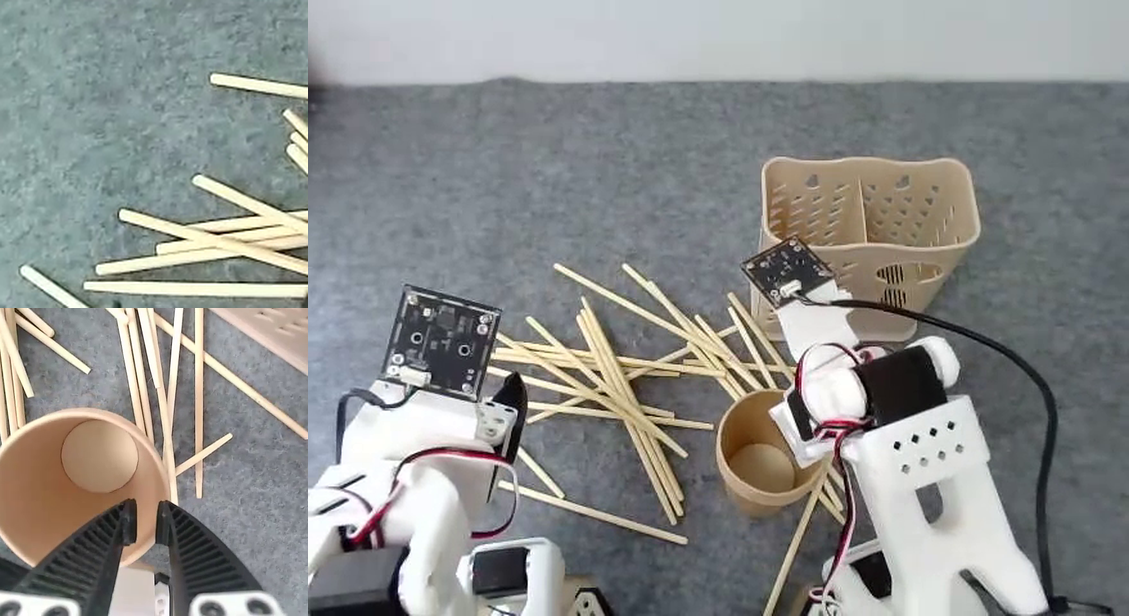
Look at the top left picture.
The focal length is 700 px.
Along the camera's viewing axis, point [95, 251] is 34.4 centimetres out.
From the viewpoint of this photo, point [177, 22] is 39.1 centimetres away.
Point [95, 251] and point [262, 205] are 8.6 centimetres apart.
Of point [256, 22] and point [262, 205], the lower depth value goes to point [262, 205].
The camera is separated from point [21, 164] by 38.2 centimetres.
